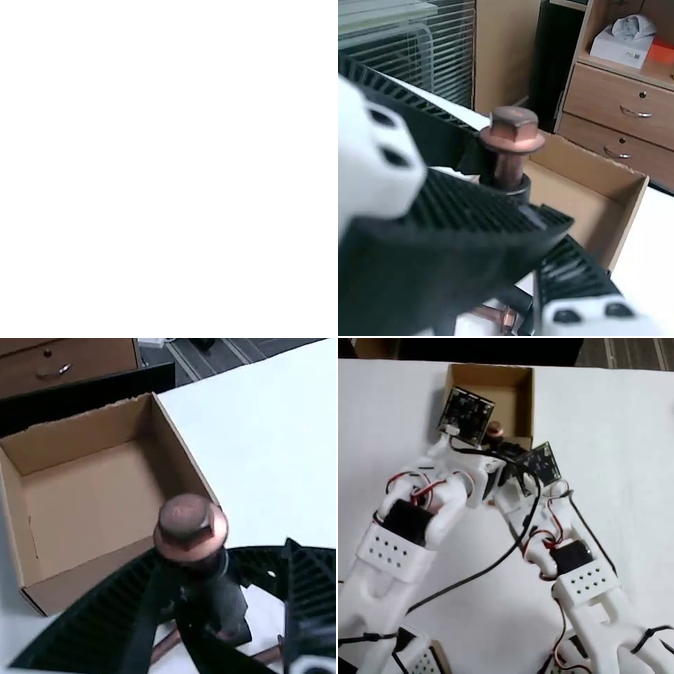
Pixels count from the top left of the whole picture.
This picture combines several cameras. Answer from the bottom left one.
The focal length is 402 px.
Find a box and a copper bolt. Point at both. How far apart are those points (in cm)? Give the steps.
Box: at (85, 497), depth ≈ 38.4 cm
Copper bolt: at (190, 522), depth ≈ 11.1 cm
Gap in the image plane ≈ 10.8 cm
Depth gap = 38.4 - 11.1 = 27.3 cm
Straight-line distance = √(gap in the image plane² + depth gap²) = √(10.8² + 27.3²) = 29.4 cm
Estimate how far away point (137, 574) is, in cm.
11.4
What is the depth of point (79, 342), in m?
1.20
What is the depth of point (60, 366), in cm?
122.2
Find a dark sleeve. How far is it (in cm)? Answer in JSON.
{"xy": [217, 602], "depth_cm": 13.6}
